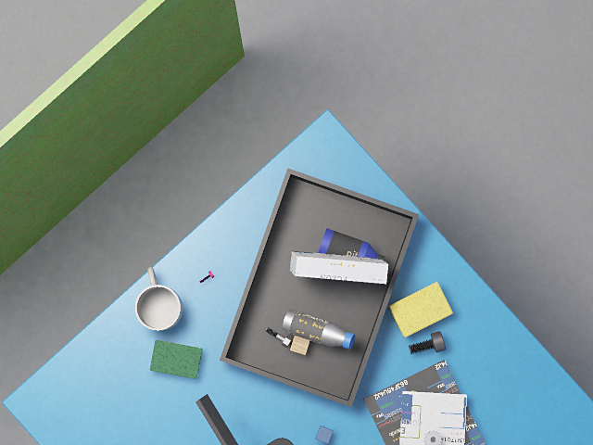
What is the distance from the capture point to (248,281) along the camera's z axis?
3711mm

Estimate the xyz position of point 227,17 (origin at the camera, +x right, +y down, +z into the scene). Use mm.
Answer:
(-136, -406, 3944)

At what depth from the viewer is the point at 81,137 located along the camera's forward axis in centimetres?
382.3

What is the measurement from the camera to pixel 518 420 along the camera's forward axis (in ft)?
12.378

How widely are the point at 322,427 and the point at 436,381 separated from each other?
0.232 m

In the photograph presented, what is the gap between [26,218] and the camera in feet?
13.643

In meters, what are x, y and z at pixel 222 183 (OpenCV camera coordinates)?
(-0.170, -0.091, 4.601)

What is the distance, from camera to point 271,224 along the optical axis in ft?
12.196

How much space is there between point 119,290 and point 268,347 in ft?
2.915

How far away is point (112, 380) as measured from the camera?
3.776m

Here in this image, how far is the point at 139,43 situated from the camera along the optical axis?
11.319ft

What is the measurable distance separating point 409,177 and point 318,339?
3.192ft

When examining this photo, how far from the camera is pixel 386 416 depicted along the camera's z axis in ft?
12.315

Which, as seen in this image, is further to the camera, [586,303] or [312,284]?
[586,303]

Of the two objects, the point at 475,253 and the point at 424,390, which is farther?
the point at 475,253

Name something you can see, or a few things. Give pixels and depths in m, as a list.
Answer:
- bottle (317, 330): 3.707 m
- mug (158, 305): 3.779 m

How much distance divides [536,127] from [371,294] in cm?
99.0
